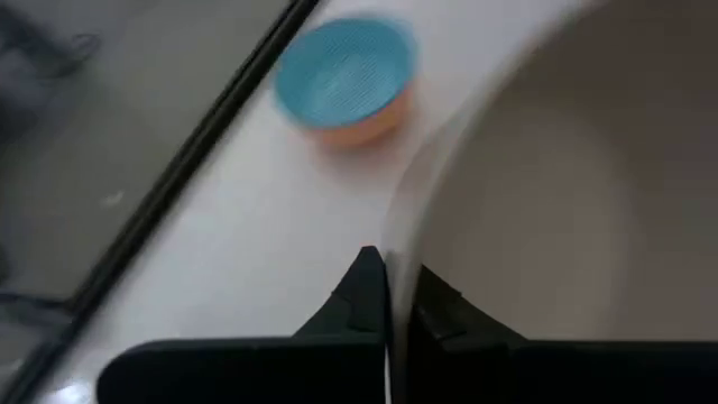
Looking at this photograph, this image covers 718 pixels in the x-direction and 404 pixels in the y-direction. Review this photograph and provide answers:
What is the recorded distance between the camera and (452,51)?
349mm

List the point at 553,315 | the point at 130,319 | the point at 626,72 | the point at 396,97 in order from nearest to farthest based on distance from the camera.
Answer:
the point at 626,72, the point at 553,315, the point at 396,97, the point at 130,319

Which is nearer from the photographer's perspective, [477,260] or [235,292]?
[477,260]

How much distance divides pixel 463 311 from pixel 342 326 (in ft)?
0.077

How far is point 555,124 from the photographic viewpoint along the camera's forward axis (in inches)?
5.28

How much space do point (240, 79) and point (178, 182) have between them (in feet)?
0.426

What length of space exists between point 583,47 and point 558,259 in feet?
0.262

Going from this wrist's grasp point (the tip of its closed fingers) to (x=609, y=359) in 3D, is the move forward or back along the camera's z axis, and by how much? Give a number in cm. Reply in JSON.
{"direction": "back", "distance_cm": 7.4}

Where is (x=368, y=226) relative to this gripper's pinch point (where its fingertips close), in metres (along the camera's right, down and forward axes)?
(-0.004, -0.002, 0.187)

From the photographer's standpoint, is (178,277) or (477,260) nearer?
(477,260)

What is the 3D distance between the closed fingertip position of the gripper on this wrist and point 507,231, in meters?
0.053

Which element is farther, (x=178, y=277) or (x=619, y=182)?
(x=178, y=277)

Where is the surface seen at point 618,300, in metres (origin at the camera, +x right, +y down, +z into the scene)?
(0.108, 0.040, 0.151)

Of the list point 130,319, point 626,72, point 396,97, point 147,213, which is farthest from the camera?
point 147,213

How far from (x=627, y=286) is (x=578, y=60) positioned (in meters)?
0.097

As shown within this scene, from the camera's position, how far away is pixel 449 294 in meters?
0.076

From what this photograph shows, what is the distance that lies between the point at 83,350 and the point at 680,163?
43.8 cm

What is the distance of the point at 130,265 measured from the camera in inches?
13.54

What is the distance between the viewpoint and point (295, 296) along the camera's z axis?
287 millimetres

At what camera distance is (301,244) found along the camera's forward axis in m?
0.306

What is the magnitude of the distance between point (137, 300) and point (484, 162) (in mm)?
332

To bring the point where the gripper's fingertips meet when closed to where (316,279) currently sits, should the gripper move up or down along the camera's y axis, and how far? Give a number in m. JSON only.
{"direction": "down", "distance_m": 0.040}

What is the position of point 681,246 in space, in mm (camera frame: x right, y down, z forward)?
(131, 17, 147)

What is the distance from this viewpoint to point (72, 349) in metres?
0.320

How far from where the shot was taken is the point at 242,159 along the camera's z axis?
0.362 meters

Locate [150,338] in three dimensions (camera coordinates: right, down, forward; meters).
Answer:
(-0.180, 0.113, 0.307)

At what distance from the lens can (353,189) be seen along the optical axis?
1.031 ft
